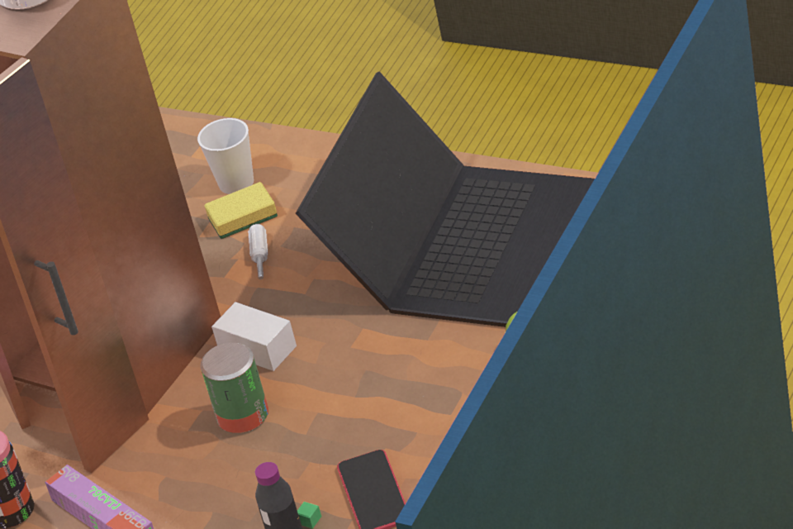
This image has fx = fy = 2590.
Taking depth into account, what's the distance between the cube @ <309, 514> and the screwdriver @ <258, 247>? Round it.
Around 2 ft
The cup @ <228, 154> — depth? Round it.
Around 13 ft
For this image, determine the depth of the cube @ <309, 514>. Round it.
Around 11 ft
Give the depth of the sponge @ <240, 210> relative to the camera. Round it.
Around 13 ft
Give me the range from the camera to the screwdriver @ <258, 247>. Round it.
Around 13 ft
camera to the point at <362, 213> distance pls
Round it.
Around 12 ft
